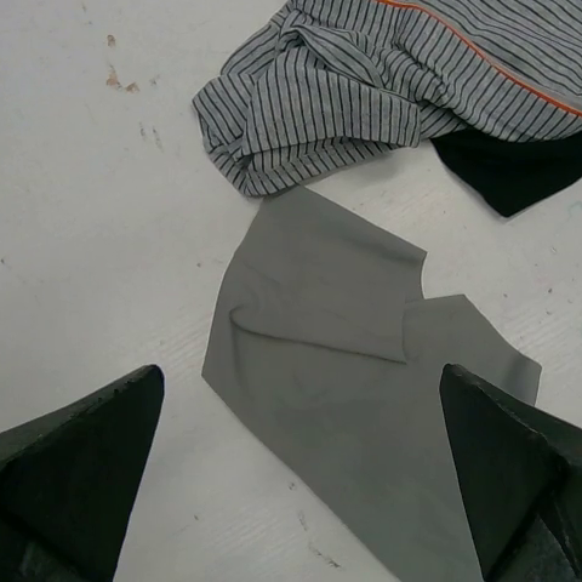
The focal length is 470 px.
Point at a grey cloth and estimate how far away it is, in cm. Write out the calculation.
Location: (330, 348)
Endpoints: (294, 470), (465, 297)
Size in the image = √((465 − 294)² + (470 − 297)²) = 243 px
Real size ≈ 16.1 cm
Depth = focal length × real size ÷ size in the image = 470 × 16.1 ÷ 243 = 31.1 cm
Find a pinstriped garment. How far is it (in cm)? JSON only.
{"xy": [341, 81], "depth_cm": 29.1}
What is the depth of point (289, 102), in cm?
29.5
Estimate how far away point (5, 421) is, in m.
0.288
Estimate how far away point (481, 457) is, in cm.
11.2
